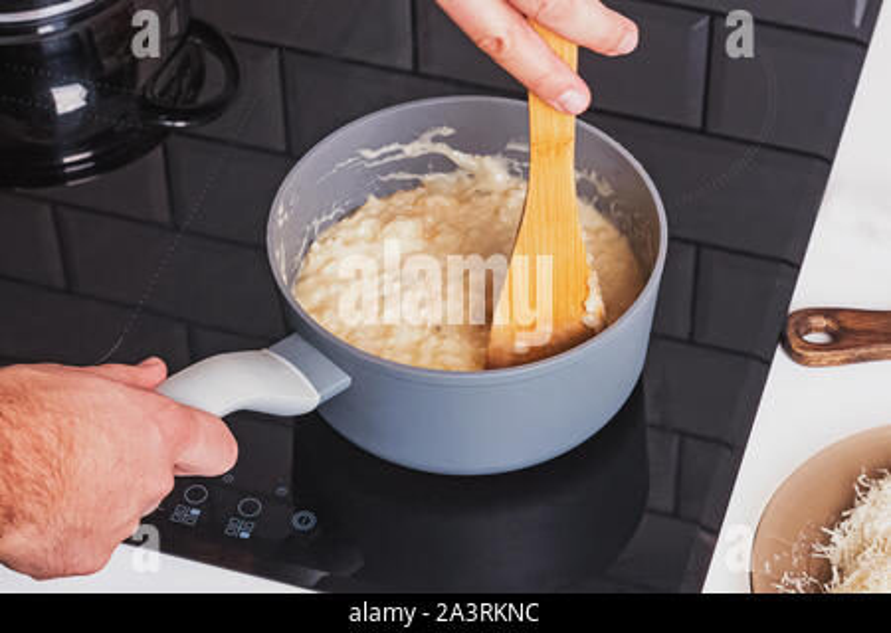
- What's the distance between the creamy risotto seen at (436,240) and the gray saucepan seen at (434,394)?
- 147 mm.
- Could you work out the distance between the surface at (26,513) and the saucepan rim seen at (472,376)?
- 202 mm.
- Find the depth of the wooden spoon seen at (547,244).
- 986 mm.
- how far the surface at (296,250) from the wooden spoon seen at (547,244)
- 148 mm.
- I'd like the distance from the camera to the creamy risotto.
- 1080 mm.
